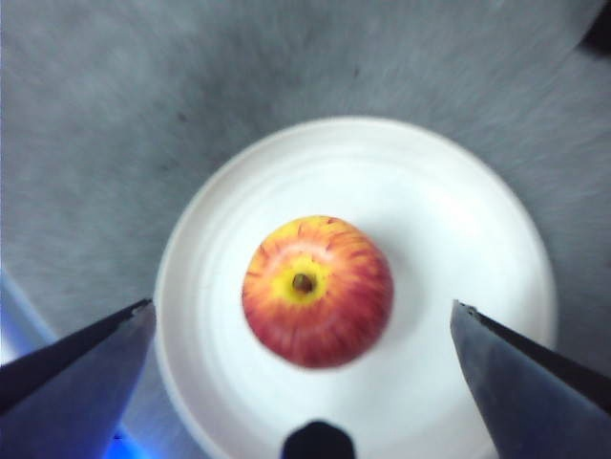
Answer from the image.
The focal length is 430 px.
Along the viewing direction, how far away is the plate @ (458, 220) in cm?
24.1 cm

Along the viewing direction, how far away is the surface at (129, 145) in cm?
29.3 cm

Along the viewing direction, how far away is the apple @ (317, 288) in cm?
17.8 cm

Along the viewing direction, how far away is the surface at (316, 196) in cm?
26.5 cm

Along the viewing direction, how far away is the surface at (574, 186) in cm?
24.9 cm

Along the viewing direction, how far away is the surface at (430, 127) in cm?
27.2 cm

Find the distance between the surface at (361, 379) and the camera. I need it in cm.
8.5 cm

